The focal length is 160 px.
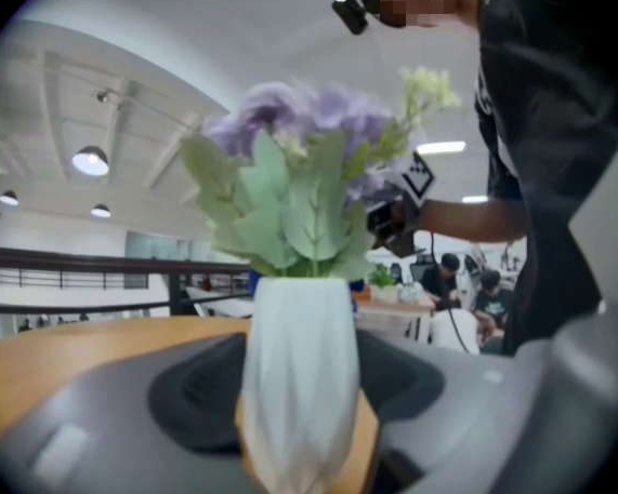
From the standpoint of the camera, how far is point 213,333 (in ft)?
1.473

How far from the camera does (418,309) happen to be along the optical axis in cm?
84.0

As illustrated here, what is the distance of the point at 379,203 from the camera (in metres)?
0.206

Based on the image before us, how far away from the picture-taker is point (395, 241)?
0.234 meters

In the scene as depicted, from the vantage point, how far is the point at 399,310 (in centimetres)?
89.5

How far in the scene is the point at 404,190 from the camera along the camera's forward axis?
190 millimetres

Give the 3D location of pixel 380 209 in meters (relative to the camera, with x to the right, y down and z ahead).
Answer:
(0.096, -0.051, 0.208)

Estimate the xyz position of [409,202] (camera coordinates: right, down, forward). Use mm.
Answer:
(132, -59, 193)

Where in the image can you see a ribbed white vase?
[300,399]

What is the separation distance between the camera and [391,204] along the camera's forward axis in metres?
0.207

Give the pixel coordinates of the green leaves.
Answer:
(289, 212)

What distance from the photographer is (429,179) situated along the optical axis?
19.4cm
